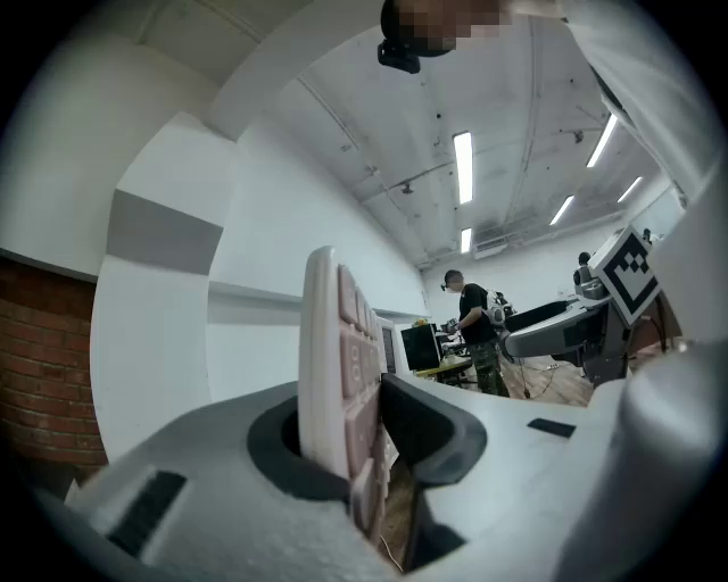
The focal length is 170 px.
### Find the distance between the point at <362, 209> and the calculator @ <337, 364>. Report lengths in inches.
Straight line: 104.6 inches.

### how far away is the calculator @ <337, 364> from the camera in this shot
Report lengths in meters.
Its depth is about 0.060 meters.

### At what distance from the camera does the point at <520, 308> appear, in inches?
Approximately 146.4 inches.

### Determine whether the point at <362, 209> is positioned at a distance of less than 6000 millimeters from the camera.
Yes

